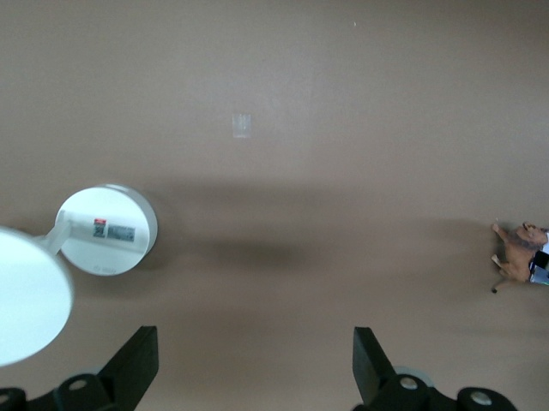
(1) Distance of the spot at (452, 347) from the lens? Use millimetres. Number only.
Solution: 537
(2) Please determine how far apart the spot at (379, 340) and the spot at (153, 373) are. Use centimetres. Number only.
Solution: 45.8
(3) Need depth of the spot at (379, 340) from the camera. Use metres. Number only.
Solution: 0.524
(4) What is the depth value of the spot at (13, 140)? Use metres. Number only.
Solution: 0.424
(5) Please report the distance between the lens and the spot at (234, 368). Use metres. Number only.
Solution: 0.517
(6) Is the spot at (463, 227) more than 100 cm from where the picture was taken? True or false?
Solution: False.
